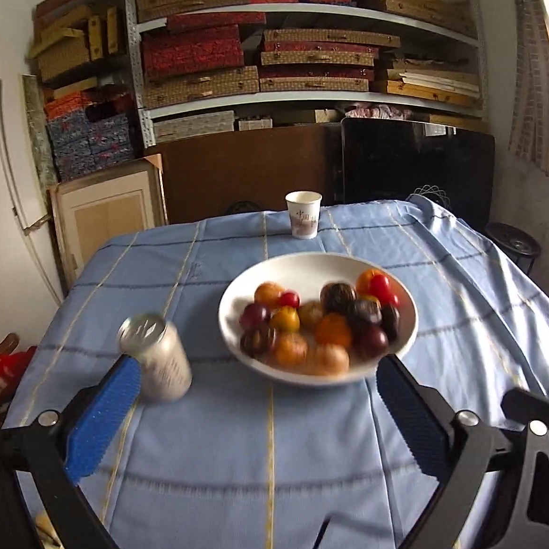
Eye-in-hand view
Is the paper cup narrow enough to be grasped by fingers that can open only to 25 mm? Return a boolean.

False

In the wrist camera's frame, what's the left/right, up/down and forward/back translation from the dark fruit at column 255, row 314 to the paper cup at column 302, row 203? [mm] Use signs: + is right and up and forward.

(89, 187, 192)

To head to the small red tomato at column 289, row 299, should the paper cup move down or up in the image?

down

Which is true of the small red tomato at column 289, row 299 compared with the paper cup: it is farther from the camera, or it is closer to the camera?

closer

